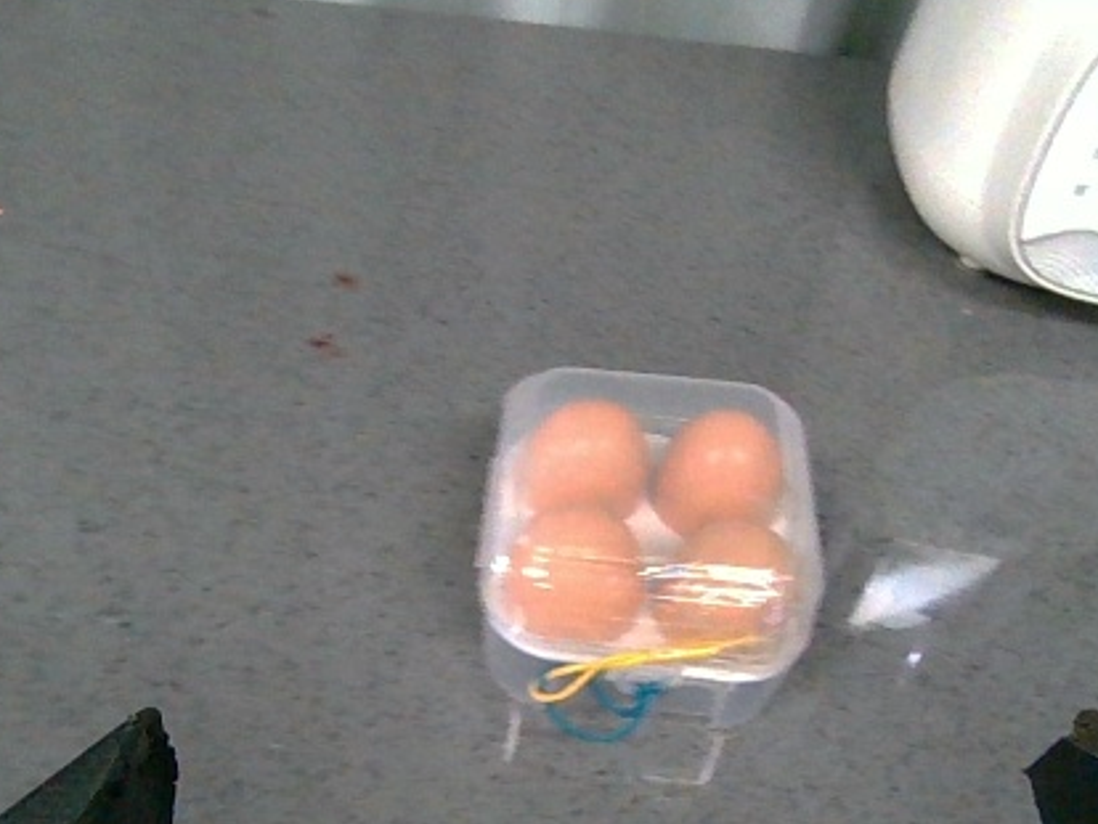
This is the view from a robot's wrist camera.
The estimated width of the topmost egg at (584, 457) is 38 mm.
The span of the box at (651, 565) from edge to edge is 99 mm.
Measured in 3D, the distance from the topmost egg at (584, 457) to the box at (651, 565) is 41 mm.
